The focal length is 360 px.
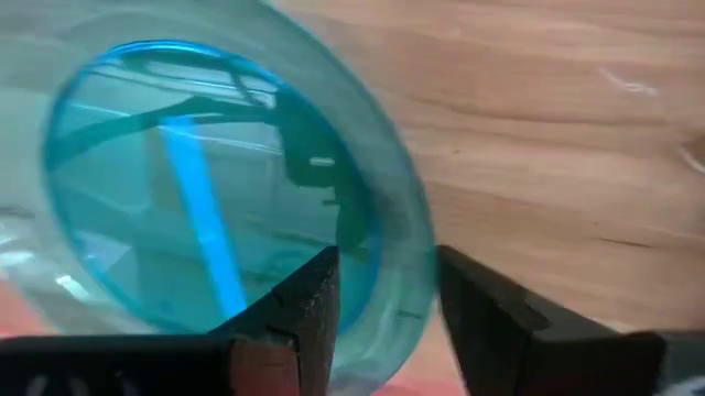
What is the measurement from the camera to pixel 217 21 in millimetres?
94

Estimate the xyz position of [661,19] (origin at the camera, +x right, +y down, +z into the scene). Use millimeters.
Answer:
(65, -39, 76)

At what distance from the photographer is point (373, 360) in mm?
138

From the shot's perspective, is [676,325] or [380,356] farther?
[380,356]

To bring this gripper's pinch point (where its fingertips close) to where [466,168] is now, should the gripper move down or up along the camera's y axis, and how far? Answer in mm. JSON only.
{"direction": "up", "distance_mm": 27}

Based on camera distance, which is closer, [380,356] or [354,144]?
[354,144]

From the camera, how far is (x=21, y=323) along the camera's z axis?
6.78 inches

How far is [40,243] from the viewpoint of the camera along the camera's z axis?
14.5 cm

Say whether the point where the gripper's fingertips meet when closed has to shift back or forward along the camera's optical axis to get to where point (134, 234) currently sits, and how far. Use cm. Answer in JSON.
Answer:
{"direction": "forward", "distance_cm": 2.3}

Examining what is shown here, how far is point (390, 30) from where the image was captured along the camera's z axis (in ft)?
0.286

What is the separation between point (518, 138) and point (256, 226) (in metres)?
0.085

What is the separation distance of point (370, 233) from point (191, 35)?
0.251ft

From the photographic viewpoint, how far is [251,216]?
0.390ft

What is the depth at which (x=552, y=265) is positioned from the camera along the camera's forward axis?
0.347ft

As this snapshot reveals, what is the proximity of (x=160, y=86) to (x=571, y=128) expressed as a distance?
114 millimetres

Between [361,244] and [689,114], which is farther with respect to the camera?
[361,244]

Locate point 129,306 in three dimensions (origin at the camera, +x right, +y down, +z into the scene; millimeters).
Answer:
(-98, 46, 150)

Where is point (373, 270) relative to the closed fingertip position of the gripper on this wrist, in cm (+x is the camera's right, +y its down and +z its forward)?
(-0.6, 0.5, 1.0)

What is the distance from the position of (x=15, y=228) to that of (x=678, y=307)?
0.237 meters

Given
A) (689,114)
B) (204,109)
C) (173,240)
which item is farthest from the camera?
(173,240)

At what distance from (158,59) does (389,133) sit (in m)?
0.070

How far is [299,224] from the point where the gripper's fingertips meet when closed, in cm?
3.3

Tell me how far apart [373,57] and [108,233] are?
0.119m

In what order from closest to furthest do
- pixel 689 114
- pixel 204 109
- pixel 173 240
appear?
pixel 689 114 < pixel 204 109 < pixel 173 240

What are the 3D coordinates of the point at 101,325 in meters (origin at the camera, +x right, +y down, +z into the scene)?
(-0.116, 0.057, 0.159)

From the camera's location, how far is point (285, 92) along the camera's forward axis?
0.325ft

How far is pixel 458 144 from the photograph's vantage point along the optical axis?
0.315 feet
